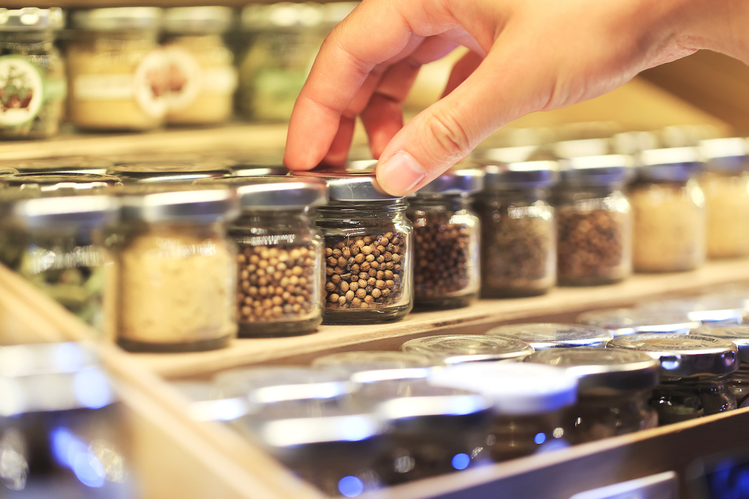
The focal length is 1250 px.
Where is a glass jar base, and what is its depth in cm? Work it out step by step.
Pixel: (175, 346)
Opposite edges: (120, 346), (231, 340)
Size in pixels = √((231 − 120)² + (346 − 340)²) = 111 px
Physical size ≈ 4.2 cm
Distance = focal length × physical size / size in pixels = 1250 × 4.2 / 111 = 47.3 cm
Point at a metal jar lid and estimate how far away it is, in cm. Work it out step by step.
Pixel: (513, 385)
Opposite edges: (432, 374), (576, 393)
Size in pixels = √((576 − 432)² + (393 − 374)²) = 145 px
Physical size ≈ 5.1 cm
Distance = focal length × physical size / size in pixels = 1250 × 5.1 / 145 = 44.0 cm
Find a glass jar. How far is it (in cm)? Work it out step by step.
Pixel: (175, 267)
Opposite edges: (173, 350), (175, 187)
Size in pixels = √((175 − 173)² + (350 − 187)²) = 163 px
Physical size ≈ 6.2 cm
Distance = focal length × physical size / size in pixels = 1250 × 6.2 / 163 = 47.5 cm
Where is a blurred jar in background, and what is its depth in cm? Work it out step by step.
Pixel: (117, 70)
Opposite edges: (115, 8), (120, 130)
Size in pixels = √((120 − 115)² + (130 − 8)²) = 122 px
Physical size ≈ 6.2 cm
Distance = focal length × physical size / size in pixels = 1250 × 6.2 / 122 = 63.5 cm
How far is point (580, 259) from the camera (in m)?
0.64
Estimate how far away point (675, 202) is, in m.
0.68
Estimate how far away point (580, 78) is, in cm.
49.4
